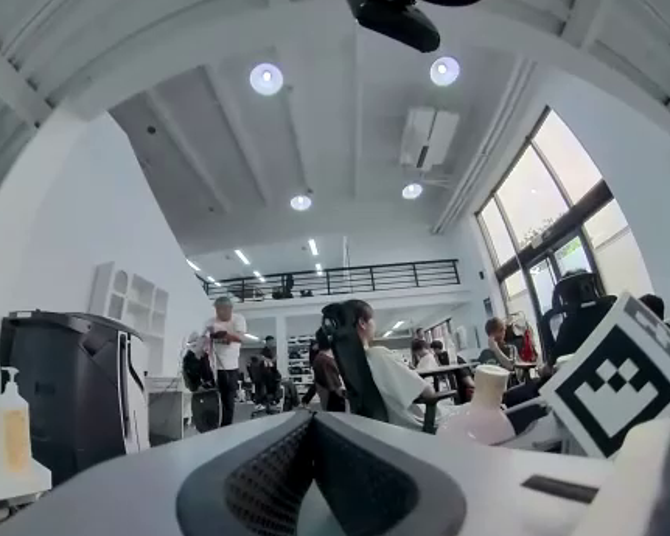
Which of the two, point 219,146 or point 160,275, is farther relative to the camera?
point 219,146

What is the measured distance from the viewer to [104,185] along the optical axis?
1874 mm

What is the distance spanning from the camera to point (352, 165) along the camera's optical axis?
6.30m

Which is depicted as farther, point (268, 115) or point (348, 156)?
point (348, 156)

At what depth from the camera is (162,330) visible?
97.77 inches

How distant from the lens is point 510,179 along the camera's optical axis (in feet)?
15.84

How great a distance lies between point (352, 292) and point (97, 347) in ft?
19.77

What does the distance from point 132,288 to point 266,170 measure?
16.482 feet

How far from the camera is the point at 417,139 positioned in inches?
189.64

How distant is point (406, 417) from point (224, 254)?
7977 mm

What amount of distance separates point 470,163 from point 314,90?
3655mm

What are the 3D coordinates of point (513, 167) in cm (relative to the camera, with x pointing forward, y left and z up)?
(466.9, -412.7, 241.1)

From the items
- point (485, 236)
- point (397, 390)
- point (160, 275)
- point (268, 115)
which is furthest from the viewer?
point (485, 236)

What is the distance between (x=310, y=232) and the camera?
728.6 cm

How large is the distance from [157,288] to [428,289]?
20.928ft

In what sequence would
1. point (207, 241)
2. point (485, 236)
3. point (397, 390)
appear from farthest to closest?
1. point (207, 241)
2. point (485, 236)
3. point (397, 390)

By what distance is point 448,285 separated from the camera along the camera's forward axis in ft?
21.57

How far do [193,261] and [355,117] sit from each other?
677.7 cm

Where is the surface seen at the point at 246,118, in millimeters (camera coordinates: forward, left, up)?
(4739, 1923, 3457)

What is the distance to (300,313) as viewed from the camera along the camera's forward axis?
625.5 centimetres

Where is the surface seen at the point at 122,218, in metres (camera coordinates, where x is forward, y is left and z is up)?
(2.162, 2.503, 0.677)

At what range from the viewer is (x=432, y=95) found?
14.458 feet
